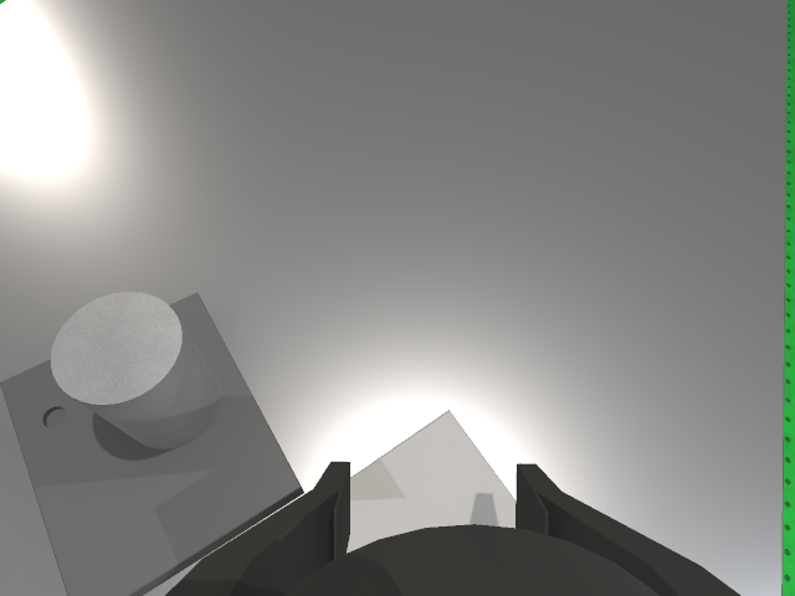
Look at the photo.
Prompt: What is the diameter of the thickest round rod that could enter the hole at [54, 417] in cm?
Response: 0.9

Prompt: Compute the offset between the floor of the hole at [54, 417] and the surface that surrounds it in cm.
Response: 0.3

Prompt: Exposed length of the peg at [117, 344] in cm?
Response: 6.4

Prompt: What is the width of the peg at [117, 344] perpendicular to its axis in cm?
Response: 4.2

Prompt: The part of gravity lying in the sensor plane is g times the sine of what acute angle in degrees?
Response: 29

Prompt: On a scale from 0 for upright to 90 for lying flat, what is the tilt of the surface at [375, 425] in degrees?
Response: 90

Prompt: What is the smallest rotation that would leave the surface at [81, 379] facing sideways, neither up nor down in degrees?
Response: 90

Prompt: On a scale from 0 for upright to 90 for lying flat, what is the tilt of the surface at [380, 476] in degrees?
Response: 90

